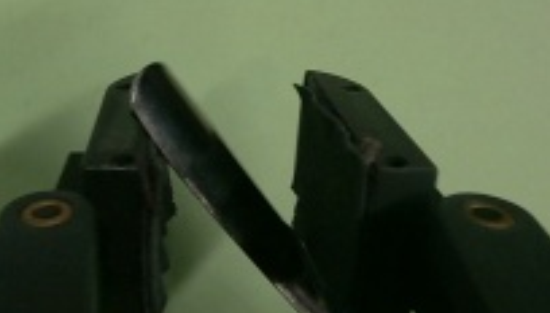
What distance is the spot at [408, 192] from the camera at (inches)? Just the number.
3.1
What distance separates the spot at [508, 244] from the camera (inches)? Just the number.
2.9
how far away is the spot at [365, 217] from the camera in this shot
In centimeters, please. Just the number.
8.0
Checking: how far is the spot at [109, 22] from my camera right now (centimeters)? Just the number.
13.2
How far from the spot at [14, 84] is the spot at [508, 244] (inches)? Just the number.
3.7
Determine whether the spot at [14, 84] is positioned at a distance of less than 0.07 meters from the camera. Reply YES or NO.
NO
